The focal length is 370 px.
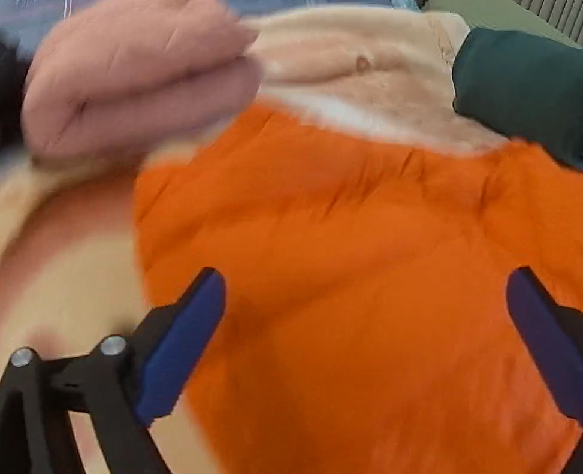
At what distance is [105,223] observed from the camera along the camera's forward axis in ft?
0.744

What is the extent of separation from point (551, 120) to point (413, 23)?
1.266 feet

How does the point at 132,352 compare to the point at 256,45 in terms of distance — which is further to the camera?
the point at 256,45

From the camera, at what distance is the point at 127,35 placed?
0.223 m

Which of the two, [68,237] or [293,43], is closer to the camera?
[68,237]

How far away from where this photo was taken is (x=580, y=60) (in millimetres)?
249

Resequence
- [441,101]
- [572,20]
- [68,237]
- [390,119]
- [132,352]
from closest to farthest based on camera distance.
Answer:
1. [132,352]
2. [68,237]
3. [390,119]
4. [441,101]
5. [572,20]

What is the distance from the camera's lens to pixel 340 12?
0.535 m

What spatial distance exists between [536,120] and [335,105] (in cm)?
22.1

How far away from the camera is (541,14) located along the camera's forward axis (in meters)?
0.781

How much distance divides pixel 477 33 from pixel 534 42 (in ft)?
0.382

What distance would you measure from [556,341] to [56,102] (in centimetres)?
30.3

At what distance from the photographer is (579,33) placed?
0.704m

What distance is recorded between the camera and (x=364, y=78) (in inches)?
19.82

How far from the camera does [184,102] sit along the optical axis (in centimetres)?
27.4

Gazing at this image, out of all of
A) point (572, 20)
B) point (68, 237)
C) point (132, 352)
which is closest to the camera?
point (132, 352)

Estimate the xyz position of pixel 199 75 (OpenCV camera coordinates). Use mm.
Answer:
(-79, -126, 275)

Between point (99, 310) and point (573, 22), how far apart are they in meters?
1.236

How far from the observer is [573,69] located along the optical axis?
257mm

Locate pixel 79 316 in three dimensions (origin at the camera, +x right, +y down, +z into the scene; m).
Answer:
(-0.124, 0.050, 0.188)

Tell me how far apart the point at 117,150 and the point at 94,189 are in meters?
0.039

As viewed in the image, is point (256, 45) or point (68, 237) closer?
point (68, 237)

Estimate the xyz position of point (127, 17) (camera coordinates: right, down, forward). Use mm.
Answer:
(-133, -155, 225)
